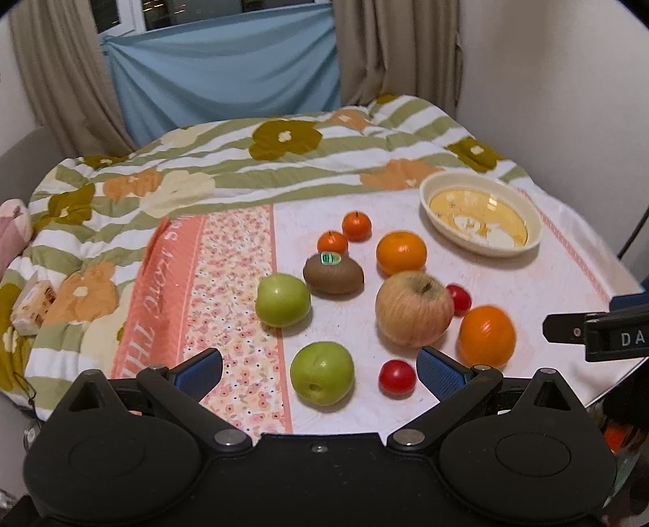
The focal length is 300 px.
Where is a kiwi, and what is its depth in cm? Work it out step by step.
Position in the image: (329, 273)
Edge pixels: (303, 273), (363, 273)
Size in the image = 363 - 303 = 60 px
Real size ≈ 6.4 cm
Distance = focal length · real size / size in the image = 300 · 6.4 / 60 = 32.0 cm
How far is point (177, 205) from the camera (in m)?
0.81
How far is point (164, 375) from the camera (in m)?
0.10
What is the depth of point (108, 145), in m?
1.15
